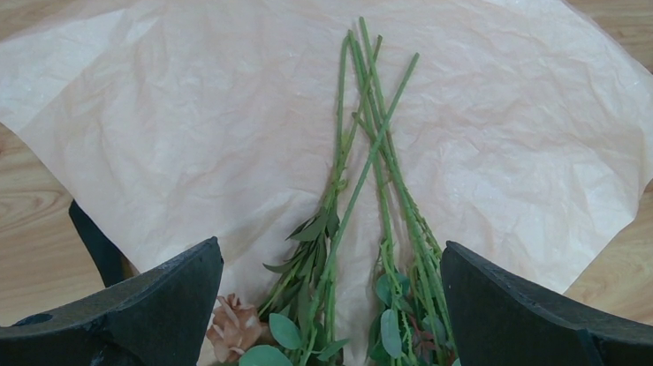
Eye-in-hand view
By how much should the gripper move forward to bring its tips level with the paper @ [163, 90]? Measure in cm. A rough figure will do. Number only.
22

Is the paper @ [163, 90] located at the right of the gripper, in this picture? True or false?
false

